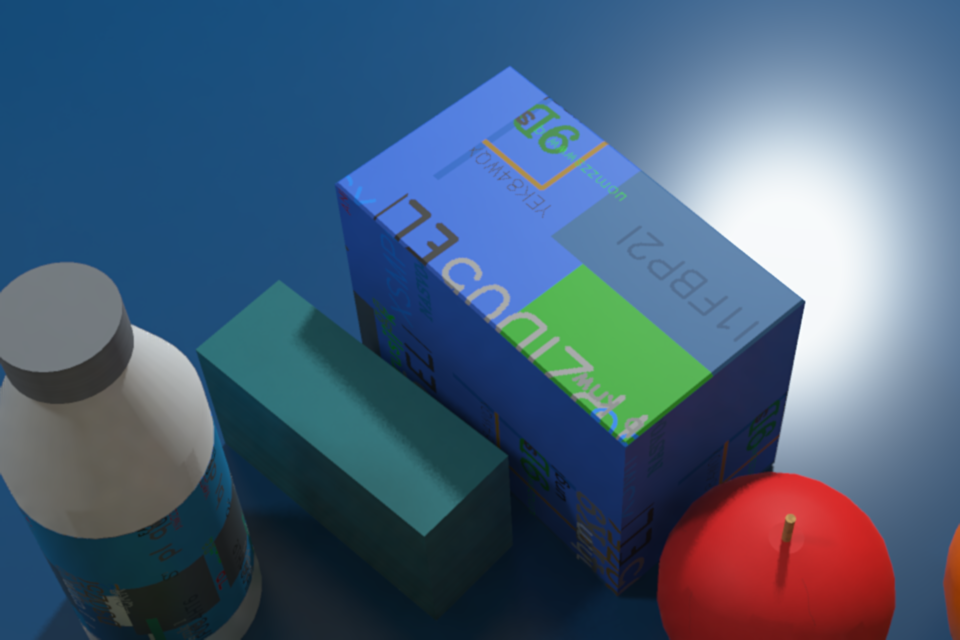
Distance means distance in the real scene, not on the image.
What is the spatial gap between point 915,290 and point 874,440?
59 mm

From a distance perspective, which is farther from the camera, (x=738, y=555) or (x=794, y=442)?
(x=794, y=442)

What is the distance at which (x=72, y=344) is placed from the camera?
375 mm

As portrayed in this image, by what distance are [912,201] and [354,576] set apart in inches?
8.80

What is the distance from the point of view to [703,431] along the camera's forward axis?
448 millimetres

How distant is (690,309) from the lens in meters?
0.439

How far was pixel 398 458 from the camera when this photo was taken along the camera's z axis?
455 mm

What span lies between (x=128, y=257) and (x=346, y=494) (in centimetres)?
14.3

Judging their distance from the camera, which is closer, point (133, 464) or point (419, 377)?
point (133, 464)

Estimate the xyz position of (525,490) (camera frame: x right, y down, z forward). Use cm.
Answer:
(1.3, 4.9, 49.2)

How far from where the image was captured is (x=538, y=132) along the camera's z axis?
0.476m

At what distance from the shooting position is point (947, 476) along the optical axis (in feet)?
1.649

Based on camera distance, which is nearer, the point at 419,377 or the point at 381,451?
the point at 381,451

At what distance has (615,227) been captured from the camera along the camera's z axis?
1.494ft

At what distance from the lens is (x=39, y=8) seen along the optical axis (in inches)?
24.91

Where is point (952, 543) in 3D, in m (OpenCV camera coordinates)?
(0.124, 0.059, 0.447)

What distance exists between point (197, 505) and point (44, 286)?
71 millimetres
